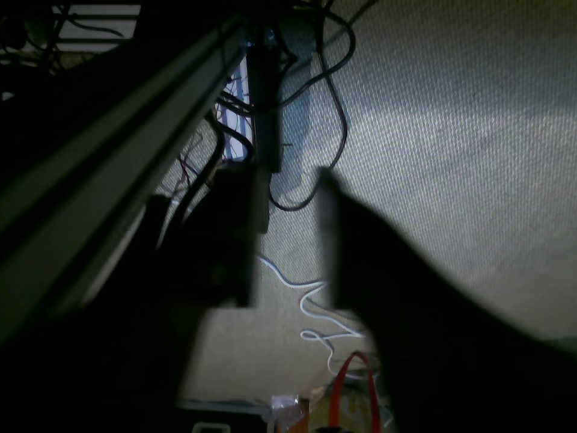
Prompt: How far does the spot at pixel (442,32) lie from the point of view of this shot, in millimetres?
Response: 489 millimetres or so.

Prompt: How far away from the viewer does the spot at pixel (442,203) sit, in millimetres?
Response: The camera is 674 millimetres from the spot at pixel (442,203).

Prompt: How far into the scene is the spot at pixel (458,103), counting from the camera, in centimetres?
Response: Maybe 55.0 centimetres.

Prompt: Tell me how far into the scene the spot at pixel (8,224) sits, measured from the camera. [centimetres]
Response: That's 10.8 centimetres.

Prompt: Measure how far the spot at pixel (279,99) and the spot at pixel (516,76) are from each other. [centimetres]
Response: That's roughly 37.6 centimetres.

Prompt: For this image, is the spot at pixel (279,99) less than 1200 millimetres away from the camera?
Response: Yes.

